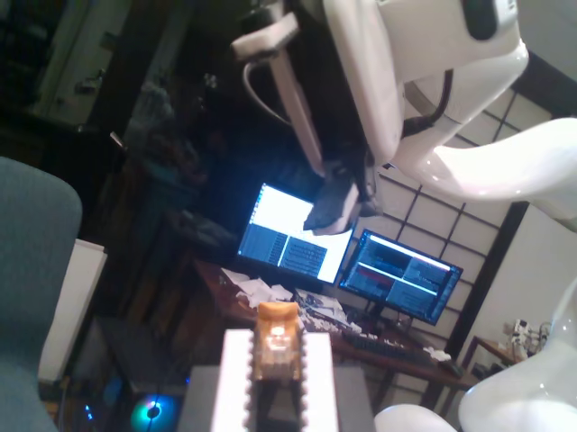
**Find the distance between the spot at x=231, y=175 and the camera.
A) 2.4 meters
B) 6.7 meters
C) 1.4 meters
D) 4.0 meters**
A) 2.4 meters

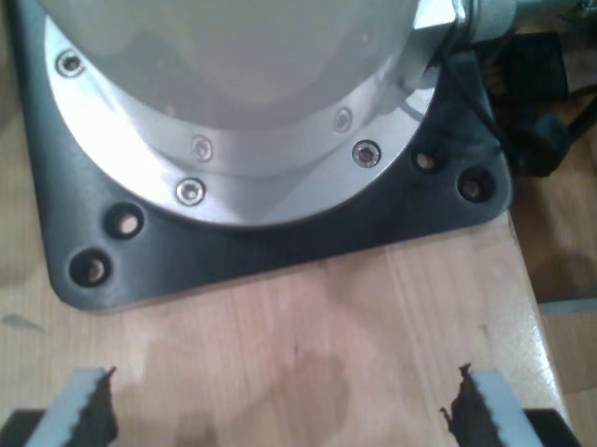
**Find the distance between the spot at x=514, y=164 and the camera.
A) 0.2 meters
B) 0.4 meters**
A) 0.2 meters

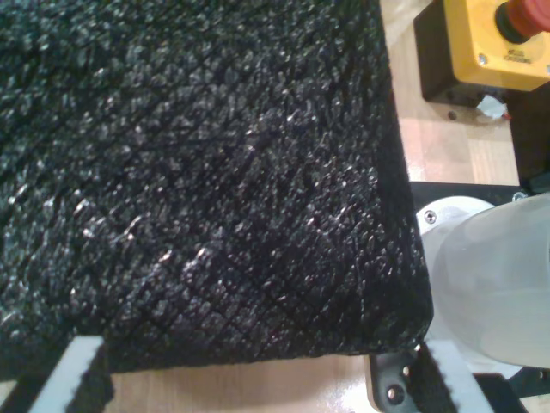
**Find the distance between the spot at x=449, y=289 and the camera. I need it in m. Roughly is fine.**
0.3 meters

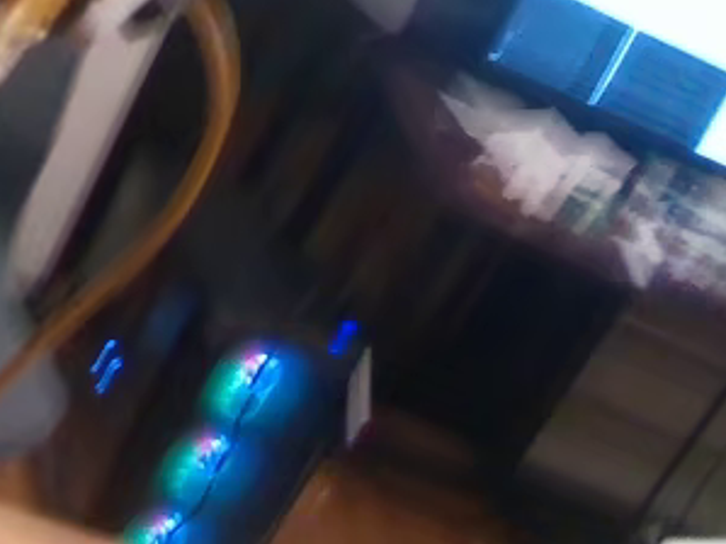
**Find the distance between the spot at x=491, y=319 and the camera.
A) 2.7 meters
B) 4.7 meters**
A) 2.7 meters

